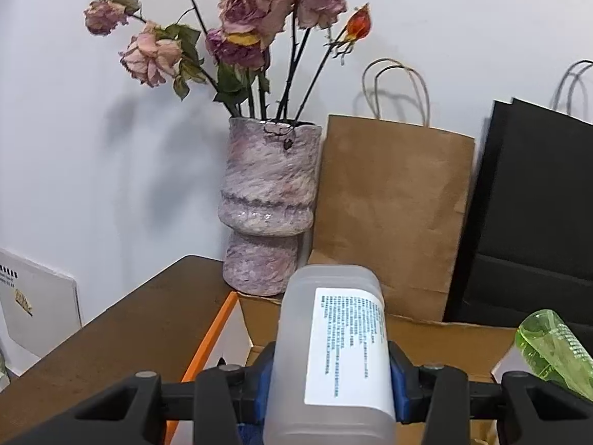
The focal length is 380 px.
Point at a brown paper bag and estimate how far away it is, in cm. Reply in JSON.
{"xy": [392, 216], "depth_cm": 51.8}
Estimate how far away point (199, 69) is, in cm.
42.2
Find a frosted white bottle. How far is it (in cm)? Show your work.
Location: (333, 365)
Opposite edges: (274, 360), (389, 360)
Size in the image = 389 - 274 = 115 px
Actual size ≈ 3.8 cm
Depth = focal length · actual size / size in the image = 380 · 3.8 / 115 = 12.6 cm
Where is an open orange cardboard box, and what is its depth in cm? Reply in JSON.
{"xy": [212, 350], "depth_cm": 30.4}
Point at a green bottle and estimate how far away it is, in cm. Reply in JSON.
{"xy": [566, 358], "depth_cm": 17.3}
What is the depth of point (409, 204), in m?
0.510
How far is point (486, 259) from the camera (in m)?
0.465
